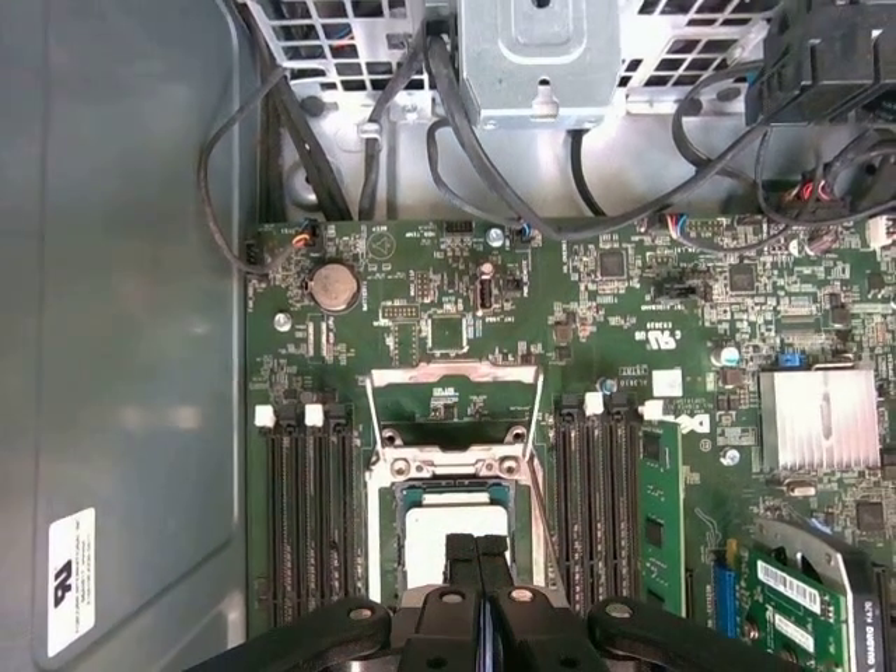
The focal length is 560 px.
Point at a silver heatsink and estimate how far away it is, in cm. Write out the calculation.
Location: (825, 417)
Edge pixels: (762, 420), (877, 420)
Size in pixels = 877 - 762 = 115 px
Real size ≈ 4.8 cm
Depth = focal length * real size / size in pixels = 560 * 4.8 / 115 = 23.4 cm
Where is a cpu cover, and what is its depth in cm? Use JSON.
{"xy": [451, 370], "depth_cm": 24.2}
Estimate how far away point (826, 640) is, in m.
0.176
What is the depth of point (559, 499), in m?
0.238
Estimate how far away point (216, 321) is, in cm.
22.0
